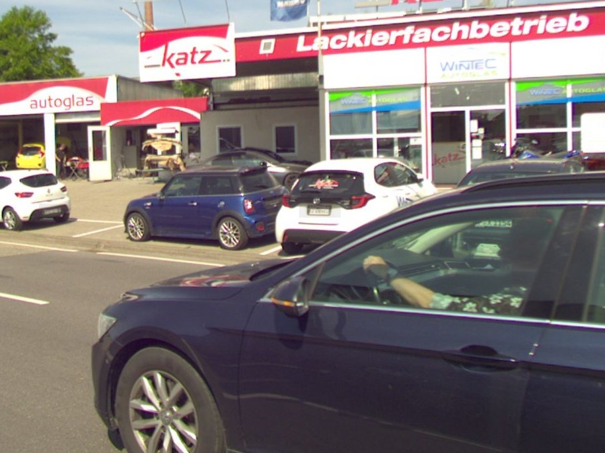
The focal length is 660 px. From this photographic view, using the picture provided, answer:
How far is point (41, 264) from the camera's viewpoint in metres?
10.0

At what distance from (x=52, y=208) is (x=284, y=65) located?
10.7 m

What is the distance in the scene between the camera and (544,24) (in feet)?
58.6

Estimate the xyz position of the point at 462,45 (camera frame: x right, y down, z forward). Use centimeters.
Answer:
(414, -467, 1816)

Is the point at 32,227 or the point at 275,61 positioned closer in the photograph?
the point at 32,227

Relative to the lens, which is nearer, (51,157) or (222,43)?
(222,43)

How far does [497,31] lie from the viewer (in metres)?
18.0

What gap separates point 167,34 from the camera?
19105 millimetres

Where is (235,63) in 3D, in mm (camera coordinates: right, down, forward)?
(-1941, -4644, 19033)

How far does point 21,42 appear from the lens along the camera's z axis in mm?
38561

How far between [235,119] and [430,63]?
979cm

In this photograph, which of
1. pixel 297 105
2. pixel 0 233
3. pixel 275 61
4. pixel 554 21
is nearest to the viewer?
pixel 0 233

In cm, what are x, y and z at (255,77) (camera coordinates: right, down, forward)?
(-189, -594, 2679)

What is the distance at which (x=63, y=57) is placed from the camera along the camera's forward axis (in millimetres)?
41914

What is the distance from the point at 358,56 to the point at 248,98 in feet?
30.6

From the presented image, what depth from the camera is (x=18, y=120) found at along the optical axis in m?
30.6

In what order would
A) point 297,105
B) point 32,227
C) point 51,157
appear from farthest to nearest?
point 51,157
point 297,105
point 32,227

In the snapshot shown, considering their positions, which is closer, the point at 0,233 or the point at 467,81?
the point at 0,233

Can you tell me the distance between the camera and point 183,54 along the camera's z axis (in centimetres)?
1912

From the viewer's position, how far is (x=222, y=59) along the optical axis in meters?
19.0

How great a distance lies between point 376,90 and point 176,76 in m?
5.82

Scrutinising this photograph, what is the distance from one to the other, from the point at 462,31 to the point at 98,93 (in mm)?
17893

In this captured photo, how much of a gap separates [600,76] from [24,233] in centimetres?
1472
